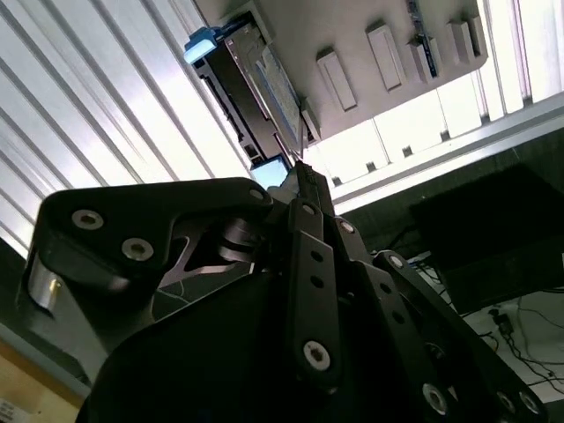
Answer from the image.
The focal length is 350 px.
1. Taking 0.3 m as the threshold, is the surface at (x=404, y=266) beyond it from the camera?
No
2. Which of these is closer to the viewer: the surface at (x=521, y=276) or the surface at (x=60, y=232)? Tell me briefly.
The surface at (x=60, y=232).
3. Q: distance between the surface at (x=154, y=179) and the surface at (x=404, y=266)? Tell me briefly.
0.335 m
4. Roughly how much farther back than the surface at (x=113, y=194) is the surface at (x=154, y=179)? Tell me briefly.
By about 0.308 m.
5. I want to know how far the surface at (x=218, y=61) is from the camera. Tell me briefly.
0.177 m from the camera.
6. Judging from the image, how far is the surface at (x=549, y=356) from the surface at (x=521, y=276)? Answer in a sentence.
I get 0.812 m.
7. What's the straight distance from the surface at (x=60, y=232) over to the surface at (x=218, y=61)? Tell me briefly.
Straight line: 0.135 m.
